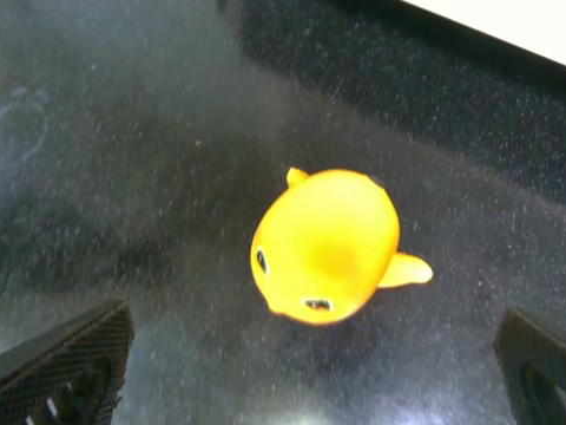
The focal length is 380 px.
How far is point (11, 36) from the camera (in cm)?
38.5
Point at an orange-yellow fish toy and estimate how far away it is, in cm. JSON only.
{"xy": [324, 254], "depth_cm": 14.8}
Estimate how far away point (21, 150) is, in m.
0.343
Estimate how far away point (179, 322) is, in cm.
28.3
